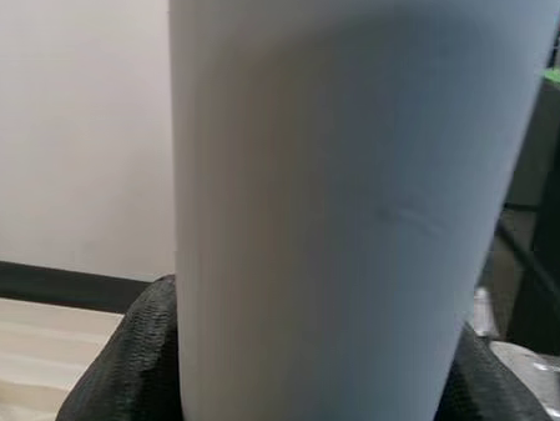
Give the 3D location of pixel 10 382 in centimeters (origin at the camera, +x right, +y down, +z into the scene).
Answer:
(-25.1, 16.0, 44.8)

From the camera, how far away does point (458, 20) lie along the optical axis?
0.157 ft

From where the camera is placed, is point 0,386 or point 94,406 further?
point 0,386

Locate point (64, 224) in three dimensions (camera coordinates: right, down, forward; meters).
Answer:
(-0.330, 0.020, 0.752)

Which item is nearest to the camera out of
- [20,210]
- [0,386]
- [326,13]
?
[326,13]

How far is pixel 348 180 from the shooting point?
0.178 ft

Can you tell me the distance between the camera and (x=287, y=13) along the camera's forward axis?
4.9 cm

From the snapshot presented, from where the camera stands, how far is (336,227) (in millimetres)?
56

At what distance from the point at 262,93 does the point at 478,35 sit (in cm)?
2.1

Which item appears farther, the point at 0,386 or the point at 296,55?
the point at 0,386

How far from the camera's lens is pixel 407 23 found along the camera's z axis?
0.156 feet

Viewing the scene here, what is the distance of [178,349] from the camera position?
6.7cm

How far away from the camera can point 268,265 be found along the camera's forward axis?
0.06 m

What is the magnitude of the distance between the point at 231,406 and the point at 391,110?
3.5cm

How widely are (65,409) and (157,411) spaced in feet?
0.04

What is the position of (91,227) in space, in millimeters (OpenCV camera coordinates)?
(-287, 26, 754)

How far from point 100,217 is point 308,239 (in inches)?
29.27

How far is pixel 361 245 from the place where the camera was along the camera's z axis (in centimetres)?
5.7

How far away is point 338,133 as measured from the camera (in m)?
0.05

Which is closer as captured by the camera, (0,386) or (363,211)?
(363,211)

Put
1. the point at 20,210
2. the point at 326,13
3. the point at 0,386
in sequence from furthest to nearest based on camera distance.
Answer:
the point at 20,210 → the point at 0,386 → the point at 326,13
